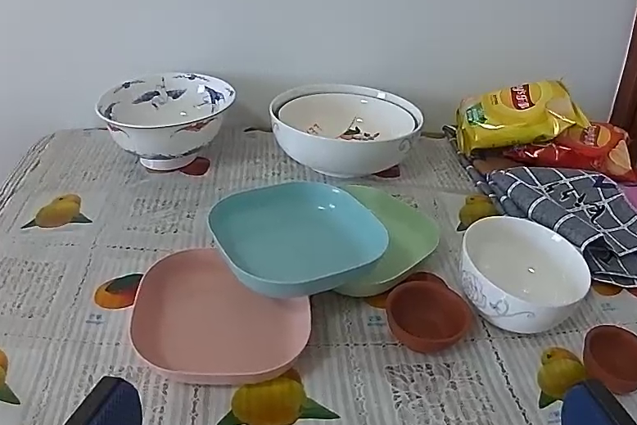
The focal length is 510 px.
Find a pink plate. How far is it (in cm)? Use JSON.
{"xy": [219, 319], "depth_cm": 40.2}
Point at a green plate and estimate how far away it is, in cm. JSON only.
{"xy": [403, 233], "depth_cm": 51.1}
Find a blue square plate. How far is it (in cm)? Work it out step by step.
Location: (296, 235)
Opposite edges: (221, 254), (380, 222)
Span in the image = √((380 − 221)² + (254 − 222)²) = 162 px
Physical span ≈ 14.2 cm
Depth = focal length × physical span / span in the image = 510 × 14.2 / 162 = 44.7 cm
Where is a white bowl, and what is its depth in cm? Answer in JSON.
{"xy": [525, 271], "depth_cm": 46.9}
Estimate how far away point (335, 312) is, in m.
0.433
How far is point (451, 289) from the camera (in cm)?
47.3
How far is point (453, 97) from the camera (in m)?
0.767
